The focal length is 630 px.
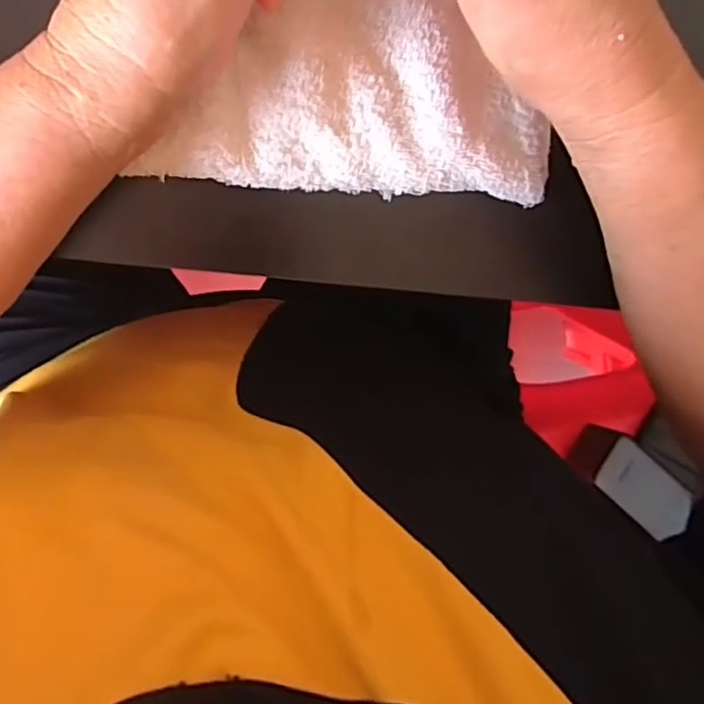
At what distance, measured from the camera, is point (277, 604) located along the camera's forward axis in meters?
0.206

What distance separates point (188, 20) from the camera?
0.157 metres

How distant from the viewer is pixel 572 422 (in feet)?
2.237

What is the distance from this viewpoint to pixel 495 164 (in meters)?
0.256

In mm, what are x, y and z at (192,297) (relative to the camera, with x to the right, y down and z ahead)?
(-127, -46, 489)

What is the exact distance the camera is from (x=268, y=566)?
0.214 metres

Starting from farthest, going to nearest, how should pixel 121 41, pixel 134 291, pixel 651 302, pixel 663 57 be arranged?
pixel 134 291
pixel 651 302
pixel 663 57
pixel 121 41

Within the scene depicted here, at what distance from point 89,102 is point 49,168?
0.083 ft

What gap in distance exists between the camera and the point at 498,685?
20.1 centimetres

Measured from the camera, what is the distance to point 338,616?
0.669ft

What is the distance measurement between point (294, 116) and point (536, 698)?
0.648 ft

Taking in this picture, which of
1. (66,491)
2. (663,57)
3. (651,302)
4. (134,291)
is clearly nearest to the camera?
(663,57)

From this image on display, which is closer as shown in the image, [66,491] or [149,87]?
[149,87]

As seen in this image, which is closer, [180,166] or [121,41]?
[121,41]

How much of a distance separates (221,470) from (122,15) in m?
0.160

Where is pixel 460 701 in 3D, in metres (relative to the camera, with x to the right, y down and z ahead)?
(0.027, 0.089, 0.197)

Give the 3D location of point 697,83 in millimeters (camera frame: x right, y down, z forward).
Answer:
(112, -90, 205)

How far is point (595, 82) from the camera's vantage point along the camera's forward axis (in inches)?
7.49

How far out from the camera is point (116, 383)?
31.1cm

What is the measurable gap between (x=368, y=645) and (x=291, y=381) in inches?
11.69

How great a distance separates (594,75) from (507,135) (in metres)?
0.073

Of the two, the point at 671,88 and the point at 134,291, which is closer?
the point at 671,88

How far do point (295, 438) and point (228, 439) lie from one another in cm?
2.7
